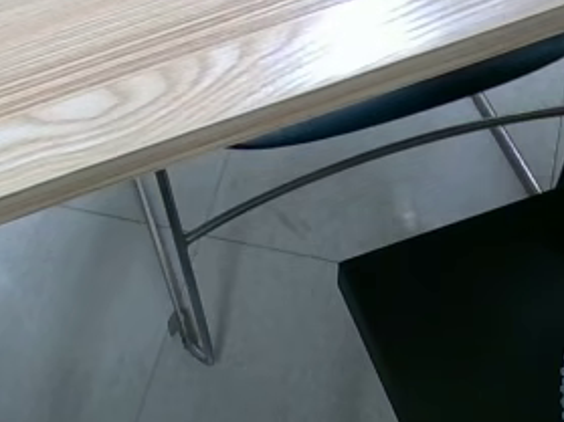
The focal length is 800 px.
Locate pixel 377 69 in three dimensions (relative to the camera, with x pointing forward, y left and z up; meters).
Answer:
(0.325, -0.036, 0.054)

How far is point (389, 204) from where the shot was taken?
1.144 meters

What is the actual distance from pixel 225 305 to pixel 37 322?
26.4 cm

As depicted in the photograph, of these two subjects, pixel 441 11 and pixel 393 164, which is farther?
pixel 393 164

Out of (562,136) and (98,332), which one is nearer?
(98,332)

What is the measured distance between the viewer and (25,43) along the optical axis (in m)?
0.340

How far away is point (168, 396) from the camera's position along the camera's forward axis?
3.293 ft

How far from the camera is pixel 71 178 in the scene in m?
0.304

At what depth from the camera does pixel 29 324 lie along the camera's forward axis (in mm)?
1066

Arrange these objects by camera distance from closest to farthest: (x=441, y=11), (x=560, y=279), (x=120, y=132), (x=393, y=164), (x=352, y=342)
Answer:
(x=120, y=132) → (x=441, y=11) → (x=560, y=279) → (x=352, y=342) → (x=393, y=164)

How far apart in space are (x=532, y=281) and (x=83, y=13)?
1.097 ft

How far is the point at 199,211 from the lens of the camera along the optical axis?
1158 mm

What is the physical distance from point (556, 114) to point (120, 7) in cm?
91.5

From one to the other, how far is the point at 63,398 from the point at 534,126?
77.3cm

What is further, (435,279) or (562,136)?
(562,136)

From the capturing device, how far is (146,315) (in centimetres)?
106.5

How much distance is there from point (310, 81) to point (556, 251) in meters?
0.287

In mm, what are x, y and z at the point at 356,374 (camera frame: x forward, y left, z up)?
(1012, -94, -209)

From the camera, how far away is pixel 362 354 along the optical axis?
3.364 ft

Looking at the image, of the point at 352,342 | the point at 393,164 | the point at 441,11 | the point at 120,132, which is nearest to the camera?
the point at 120,132

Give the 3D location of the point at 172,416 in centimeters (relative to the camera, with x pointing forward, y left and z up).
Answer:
(99.0, 13.9, -26.4)

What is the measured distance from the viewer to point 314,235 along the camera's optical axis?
1122 millimetres

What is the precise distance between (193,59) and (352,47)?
6.4 cm
